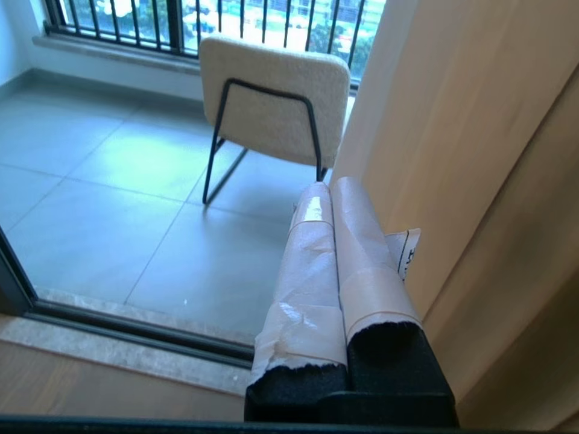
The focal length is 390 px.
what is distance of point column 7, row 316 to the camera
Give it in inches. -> 50.4 in or so.
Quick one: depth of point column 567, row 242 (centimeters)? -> Roughly 38.7 cm from the viewpoint.
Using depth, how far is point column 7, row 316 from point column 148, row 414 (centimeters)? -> Somewhere around 59.3 cm.
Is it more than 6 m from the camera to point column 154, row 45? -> nope
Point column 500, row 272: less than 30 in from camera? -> yep
